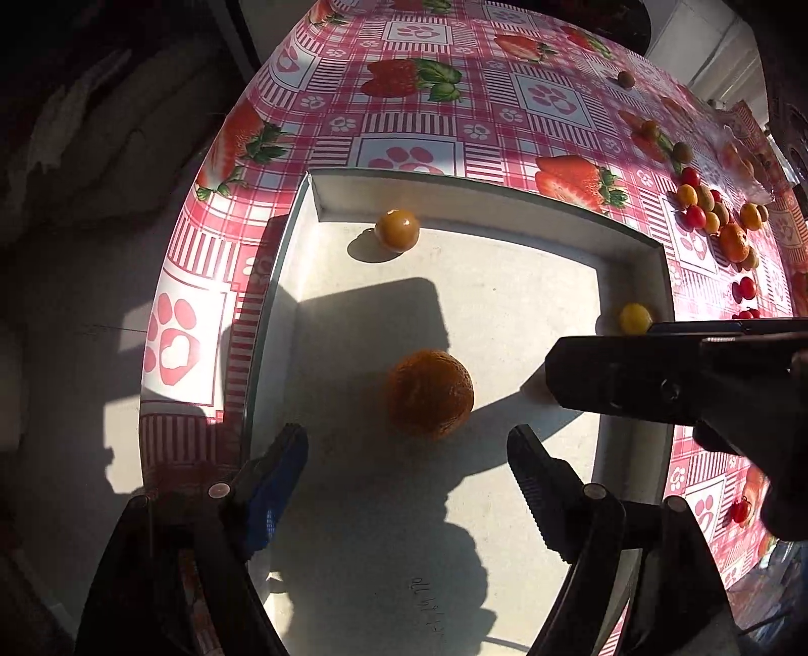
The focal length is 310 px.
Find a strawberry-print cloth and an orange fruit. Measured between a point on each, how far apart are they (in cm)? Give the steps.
Strawberry-print cloth: at (481, 90), depth ≈ 19.4 cm
Orange fruit: at (430, 392), depth ≈ 11.9 cm
Gap in the image plane ≈ 24.1 cm
Depth gap = 19.4 - 11.9 = 7.5 cm
Straight-line distance = √(gap in the image plane² + depth gap²) = √(24.1² + 7.5²) = 25.2 cm
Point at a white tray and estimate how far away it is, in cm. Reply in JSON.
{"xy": [506, 272], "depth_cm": 16.4}
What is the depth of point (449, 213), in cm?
16.1
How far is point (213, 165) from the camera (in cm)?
13.3
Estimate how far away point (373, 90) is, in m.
0.192
